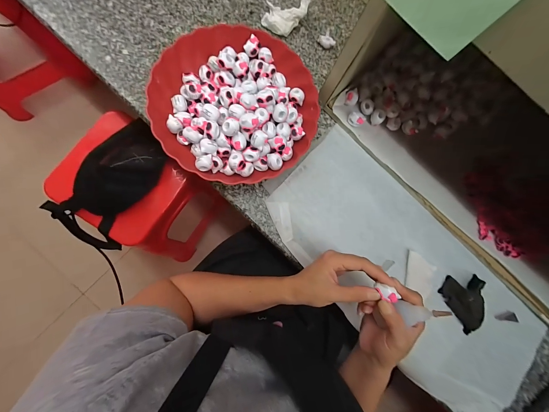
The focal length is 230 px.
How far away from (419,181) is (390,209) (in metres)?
0.085

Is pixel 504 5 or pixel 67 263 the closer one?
pixel 504 5

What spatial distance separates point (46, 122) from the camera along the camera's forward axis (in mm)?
1146

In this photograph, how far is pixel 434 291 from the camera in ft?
1.300

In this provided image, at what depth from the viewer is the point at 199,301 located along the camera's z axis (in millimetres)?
329

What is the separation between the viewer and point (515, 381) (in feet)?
1.349

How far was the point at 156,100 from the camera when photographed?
13.41 inches

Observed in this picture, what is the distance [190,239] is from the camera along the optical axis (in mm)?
946

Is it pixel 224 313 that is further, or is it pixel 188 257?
pixel 188 257

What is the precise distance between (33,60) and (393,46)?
1843 mm

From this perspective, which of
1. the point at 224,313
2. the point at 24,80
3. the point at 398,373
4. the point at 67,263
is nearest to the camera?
the point at 224,313

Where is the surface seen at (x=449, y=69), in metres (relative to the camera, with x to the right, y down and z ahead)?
(0.279, -0.217, 0.373)

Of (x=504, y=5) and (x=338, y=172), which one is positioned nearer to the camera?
(x=504, y=5)

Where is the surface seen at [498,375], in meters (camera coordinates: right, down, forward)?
(0.385, 0.292, 0.401)

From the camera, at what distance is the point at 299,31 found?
431 mm

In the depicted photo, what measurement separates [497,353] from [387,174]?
354mm

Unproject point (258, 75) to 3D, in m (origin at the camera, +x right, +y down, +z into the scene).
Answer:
(-0.025, -0.206, 0.368)

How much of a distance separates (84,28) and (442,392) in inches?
32.94

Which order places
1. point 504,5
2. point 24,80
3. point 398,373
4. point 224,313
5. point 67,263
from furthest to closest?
point 67,263 > point 24,80 > point 398,373 > point 224,313 > point 504,5

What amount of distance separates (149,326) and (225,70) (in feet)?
1.132

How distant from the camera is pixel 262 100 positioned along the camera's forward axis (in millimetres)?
334

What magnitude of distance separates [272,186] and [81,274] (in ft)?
5.652

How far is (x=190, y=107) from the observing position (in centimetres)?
35.7
